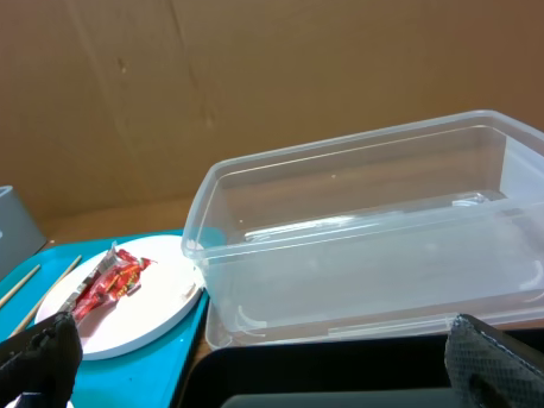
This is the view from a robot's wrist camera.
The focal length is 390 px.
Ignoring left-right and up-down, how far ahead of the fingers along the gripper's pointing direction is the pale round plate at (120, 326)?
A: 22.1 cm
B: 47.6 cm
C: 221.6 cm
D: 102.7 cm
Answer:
A: 22.1 cm
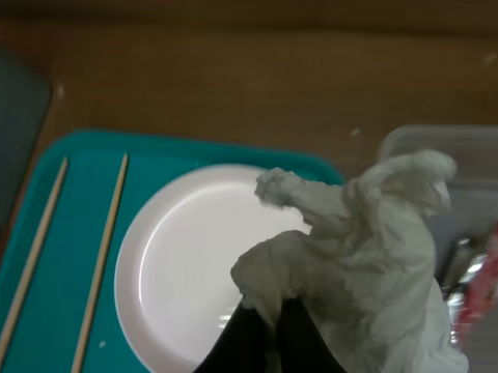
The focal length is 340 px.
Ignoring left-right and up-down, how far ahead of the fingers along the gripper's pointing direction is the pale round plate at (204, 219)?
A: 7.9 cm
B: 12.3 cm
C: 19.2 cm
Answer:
C: 19.2 cm
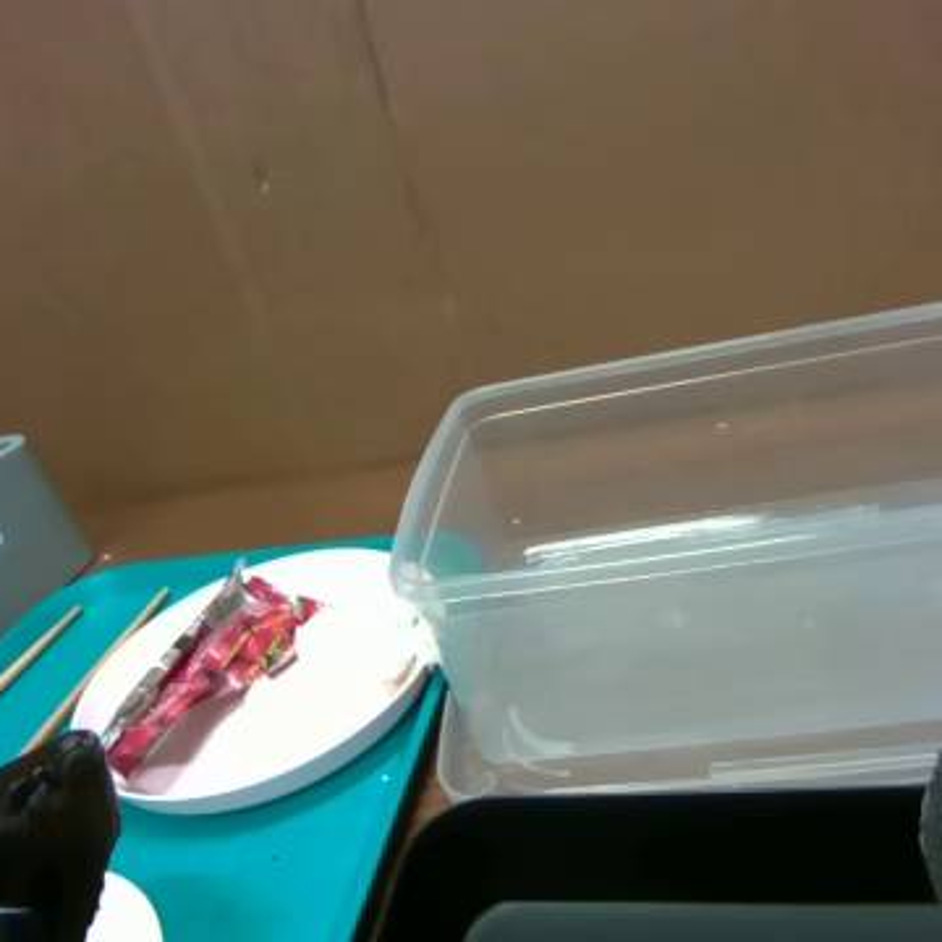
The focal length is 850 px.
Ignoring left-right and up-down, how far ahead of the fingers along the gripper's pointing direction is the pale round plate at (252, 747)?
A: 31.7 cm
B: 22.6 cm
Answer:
B: 22.6 cm
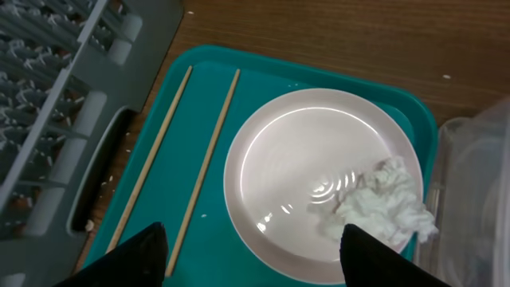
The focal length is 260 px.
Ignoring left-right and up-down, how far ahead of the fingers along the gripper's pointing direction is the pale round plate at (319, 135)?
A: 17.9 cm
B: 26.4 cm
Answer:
A: 17.9 cm
